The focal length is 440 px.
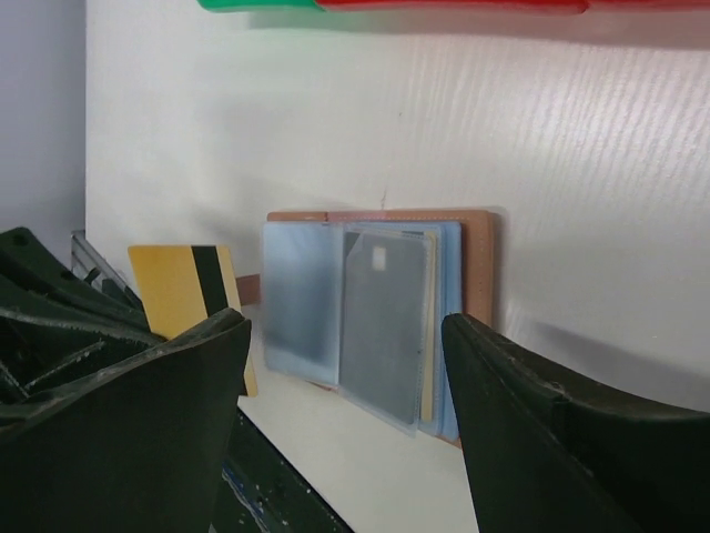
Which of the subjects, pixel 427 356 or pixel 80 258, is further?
pixel 80 258

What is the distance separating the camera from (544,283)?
0.16 meters

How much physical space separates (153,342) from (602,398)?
209mm

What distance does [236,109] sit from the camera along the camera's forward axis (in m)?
0.31

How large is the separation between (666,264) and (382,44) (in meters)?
0.15

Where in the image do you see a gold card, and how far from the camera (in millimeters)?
[183,291], 211 millimeters

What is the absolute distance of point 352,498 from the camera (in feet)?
0.82

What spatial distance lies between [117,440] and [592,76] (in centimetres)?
16.7

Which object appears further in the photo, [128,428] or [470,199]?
[470,199]

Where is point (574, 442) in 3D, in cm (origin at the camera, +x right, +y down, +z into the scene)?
(3.3, 2.6, 6.3)

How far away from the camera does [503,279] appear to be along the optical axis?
0.17 m

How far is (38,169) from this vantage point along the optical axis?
2.127 feet

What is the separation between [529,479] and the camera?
3.11 inches

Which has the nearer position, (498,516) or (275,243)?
(498,516)

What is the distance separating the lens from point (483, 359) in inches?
4.16

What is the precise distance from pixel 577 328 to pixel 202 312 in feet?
0.54

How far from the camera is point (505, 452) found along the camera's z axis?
0.09m

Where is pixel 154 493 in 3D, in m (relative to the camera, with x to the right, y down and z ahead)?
(-0.036, 0.043, 0.080)
